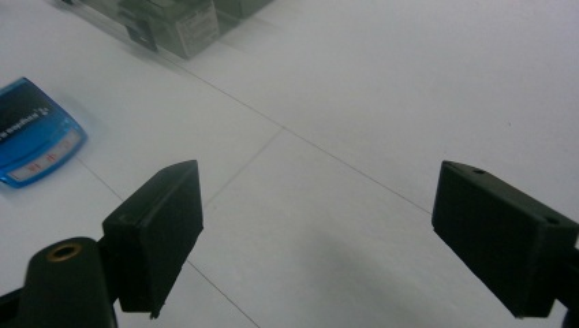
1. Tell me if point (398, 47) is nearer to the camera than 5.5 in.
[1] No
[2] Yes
[1]
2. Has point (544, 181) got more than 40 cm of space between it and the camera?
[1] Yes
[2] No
[2]
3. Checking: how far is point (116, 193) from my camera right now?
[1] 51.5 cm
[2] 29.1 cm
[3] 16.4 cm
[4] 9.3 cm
[3]
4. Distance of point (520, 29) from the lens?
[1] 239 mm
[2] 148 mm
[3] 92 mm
[1]
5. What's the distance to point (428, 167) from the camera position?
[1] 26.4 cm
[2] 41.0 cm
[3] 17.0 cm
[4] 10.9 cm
[3]
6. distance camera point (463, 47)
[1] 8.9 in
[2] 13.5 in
[1]
